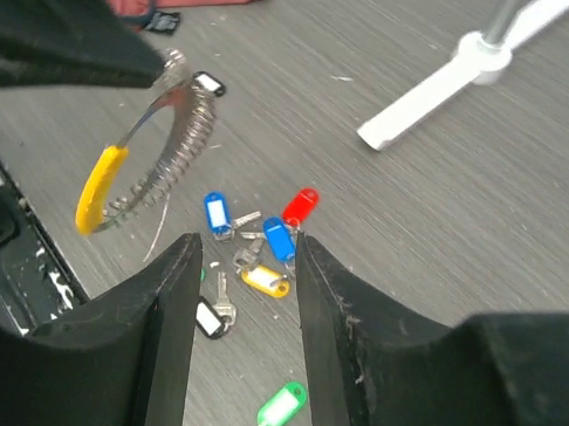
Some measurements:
Query: In the camera image, which side of the hand is the red-tagged key near [302, 204] on: right or left?
Result: right
Query: Does pushing the gripper 6 cm ahead make its fingertips undershoot the small metal key near [248, 256]?
Result: yes
Query: what's the camera-frame offset from the red-tagged key near [302, 204] to the small metal key near [248, 256] (left/right, up/down, forward/back)? (Unit: centimeters)
Result: left 5.5 cm; down 5.1 cm; back 2.2 cm
